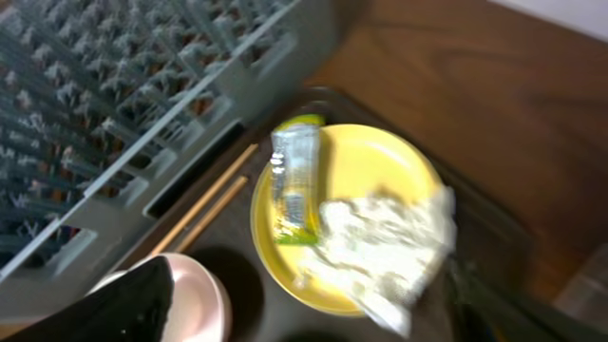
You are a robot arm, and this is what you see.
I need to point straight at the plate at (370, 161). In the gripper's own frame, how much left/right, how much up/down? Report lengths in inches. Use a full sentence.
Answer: In the tool frame, pointing the fingers straight at the plate at (370, 161) calls for a shift of 2.8 inches right and 2.2 inches down.
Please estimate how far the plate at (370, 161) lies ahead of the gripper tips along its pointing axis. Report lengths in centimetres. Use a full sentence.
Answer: The approach depth from the fingertips to the plate at (370, 161) is about 22.5 centimetres.
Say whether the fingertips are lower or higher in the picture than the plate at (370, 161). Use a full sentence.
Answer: In the picture, the fingertips appear lower than the plate at (370, 161).
